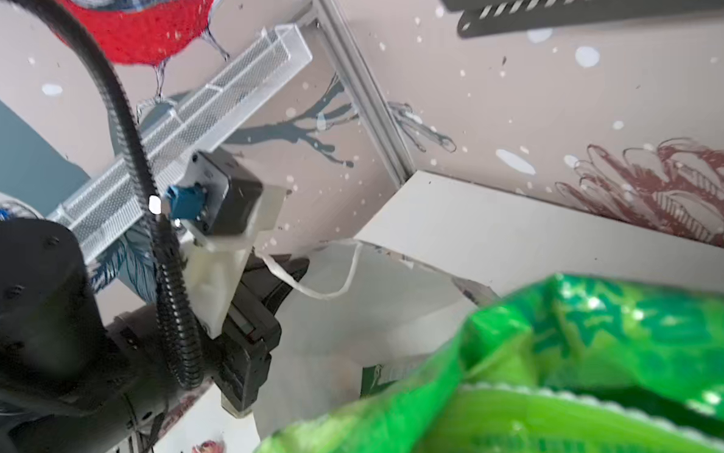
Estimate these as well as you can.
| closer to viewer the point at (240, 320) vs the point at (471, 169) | The point at (240, 320). |
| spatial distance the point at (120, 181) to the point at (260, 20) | 334 millimeters. |
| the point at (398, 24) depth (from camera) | 651 millimeters. |
